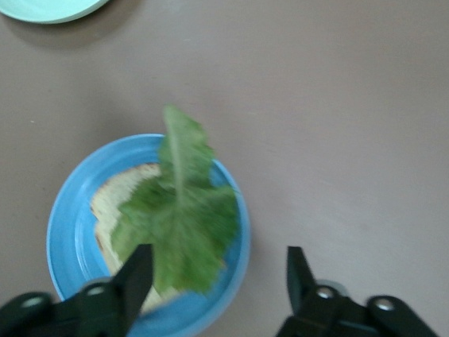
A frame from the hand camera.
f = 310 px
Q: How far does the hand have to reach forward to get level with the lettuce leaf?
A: ~120 mm
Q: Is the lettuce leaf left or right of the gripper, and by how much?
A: Left by 50 mm
